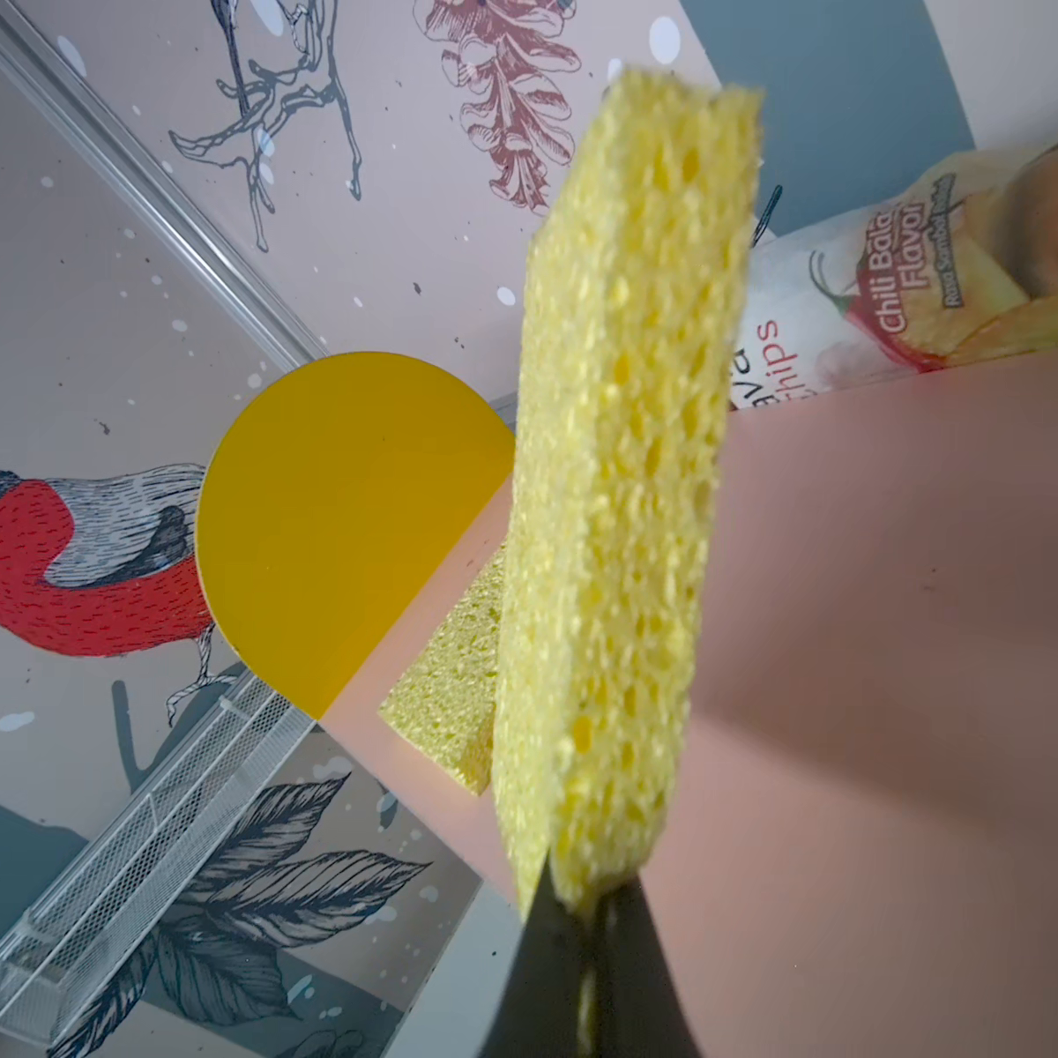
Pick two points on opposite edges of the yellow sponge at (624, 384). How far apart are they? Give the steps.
Actual size ≈ 9.0 cm
Edges: (566, 904), (659, 75)
Size in the image = √((659 - 566)² + (904 - 75)²) = 834 px
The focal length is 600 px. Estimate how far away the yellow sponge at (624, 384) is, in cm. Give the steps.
Distance = focal length × actual size / size in the image = 600 × 9.0 / 834 = 6.5 cm
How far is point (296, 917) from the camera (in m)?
0.67
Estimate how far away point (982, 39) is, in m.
0.22
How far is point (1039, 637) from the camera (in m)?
0.13
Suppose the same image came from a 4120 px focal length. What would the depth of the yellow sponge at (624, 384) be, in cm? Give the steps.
Distance = focal length × actual size / size in the image = 4120 × 9.0 / 834 = 44.5 cm
